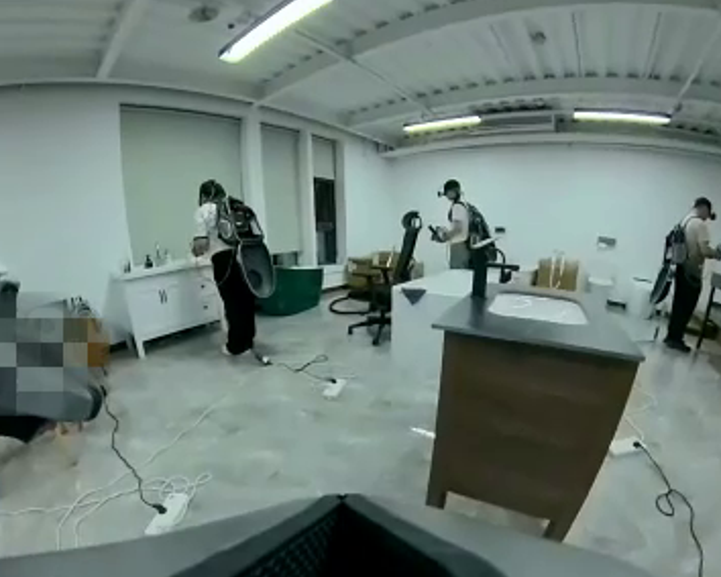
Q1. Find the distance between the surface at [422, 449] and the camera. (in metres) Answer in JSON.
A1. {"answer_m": 1.28}

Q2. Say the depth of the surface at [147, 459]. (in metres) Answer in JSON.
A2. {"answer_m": 1.14}

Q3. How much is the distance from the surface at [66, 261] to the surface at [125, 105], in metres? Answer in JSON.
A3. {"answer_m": 1.66}

